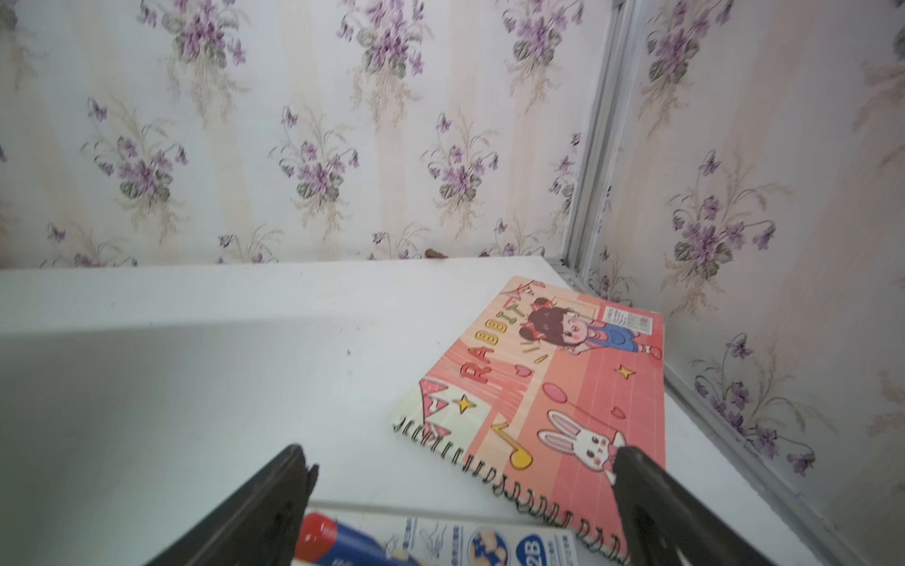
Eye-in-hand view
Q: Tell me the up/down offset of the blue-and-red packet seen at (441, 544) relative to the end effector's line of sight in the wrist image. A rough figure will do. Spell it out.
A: One hundred thirteen millimetres down
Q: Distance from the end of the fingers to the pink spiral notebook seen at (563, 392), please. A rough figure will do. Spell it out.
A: Two hundred ten millimetres
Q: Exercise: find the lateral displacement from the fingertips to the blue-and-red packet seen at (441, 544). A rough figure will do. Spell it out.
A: Nine millimetres to the left
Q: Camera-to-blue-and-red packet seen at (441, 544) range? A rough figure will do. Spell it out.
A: One hundred seventy-six millimetres
